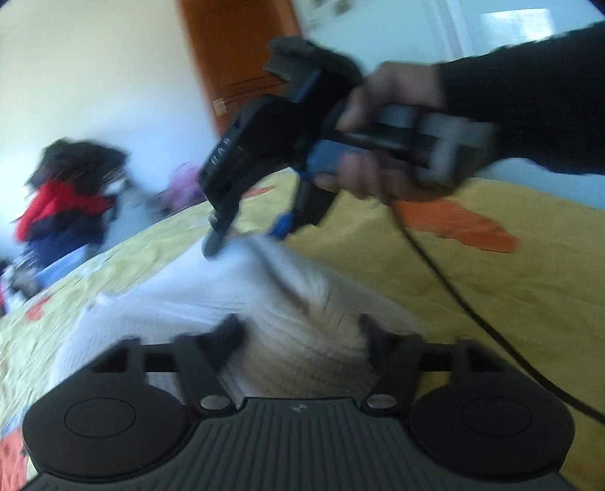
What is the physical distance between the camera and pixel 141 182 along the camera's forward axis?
1927 millimetres

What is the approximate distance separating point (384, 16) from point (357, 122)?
3.157 ft

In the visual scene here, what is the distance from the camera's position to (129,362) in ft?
0.247

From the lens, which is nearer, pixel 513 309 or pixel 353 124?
pixel 353 124

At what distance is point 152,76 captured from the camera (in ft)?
5.502

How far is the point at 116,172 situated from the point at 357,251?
1985 mm

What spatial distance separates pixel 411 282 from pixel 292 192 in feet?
1.101

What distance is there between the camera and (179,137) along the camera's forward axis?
194.8cm

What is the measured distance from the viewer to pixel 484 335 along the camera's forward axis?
151 mm

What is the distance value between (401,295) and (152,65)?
241.9cm

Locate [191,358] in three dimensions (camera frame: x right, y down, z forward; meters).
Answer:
(-0.034, 0.033, 0.080)

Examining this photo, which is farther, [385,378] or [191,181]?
[191,181]

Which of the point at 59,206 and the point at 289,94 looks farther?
the point at 59,206

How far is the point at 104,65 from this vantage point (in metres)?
1.450

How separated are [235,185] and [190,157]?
7.104ft

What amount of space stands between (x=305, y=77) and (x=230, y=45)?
2.388 meters

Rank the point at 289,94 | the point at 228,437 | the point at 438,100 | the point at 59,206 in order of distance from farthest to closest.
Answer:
the point at 59,206
the point at 289,94
the point at 438,100
the point at 228,437

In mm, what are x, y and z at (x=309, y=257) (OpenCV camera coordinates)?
(11, 5, 293)

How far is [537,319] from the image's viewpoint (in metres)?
0.142

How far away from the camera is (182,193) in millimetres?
1840

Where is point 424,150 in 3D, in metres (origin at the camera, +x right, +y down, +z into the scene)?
(0.061, -0.051, 0.124)

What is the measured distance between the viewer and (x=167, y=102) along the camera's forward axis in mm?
1816

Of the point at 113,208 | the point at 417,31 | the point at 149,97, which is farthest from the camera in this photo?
the point at 149,97
